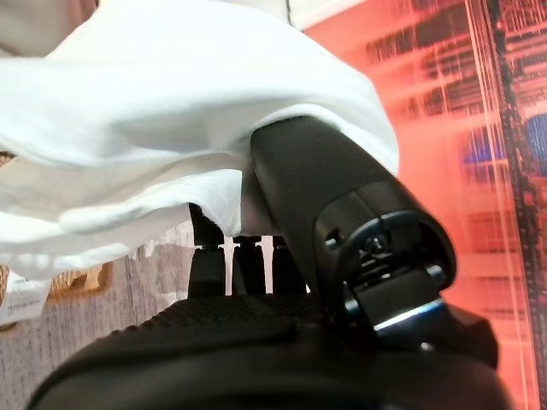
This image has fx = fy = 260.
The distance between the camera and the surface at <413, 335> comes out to 2 inches.
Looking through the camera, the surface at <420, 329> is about 2 inches away.
